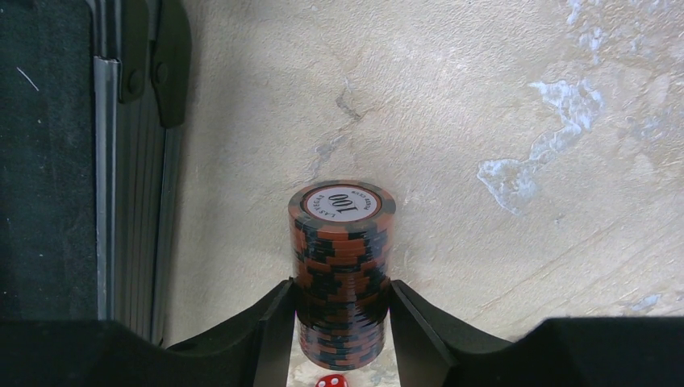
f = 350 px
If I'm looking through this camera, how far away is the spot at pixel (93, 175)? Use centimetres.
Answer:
9.0
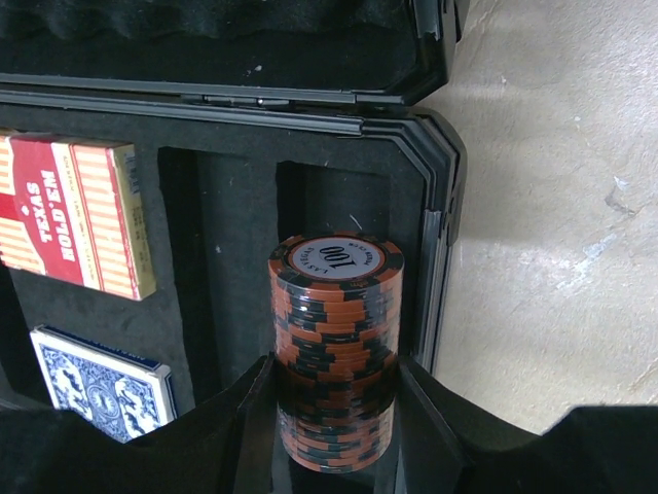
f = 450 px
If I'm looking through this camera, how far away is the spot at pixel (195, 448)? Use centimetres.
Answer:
6.6
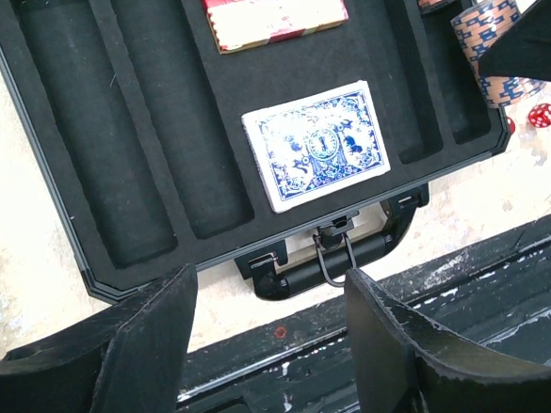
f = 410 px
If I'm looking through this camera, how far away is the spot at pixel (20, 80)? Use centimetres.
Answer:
23.4
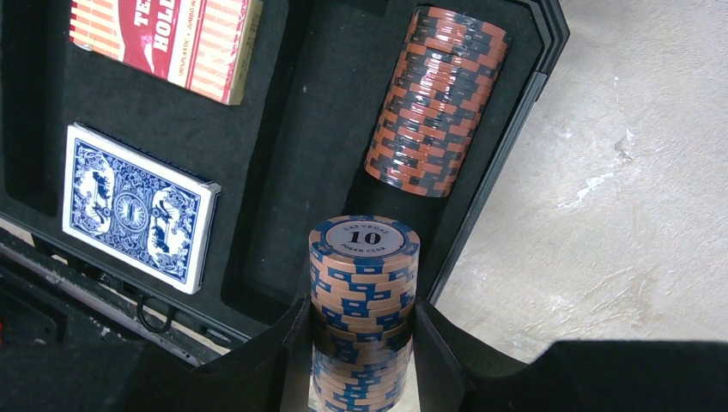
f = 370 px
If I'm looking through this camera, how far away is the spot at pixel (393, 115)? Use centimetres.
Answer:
14.6
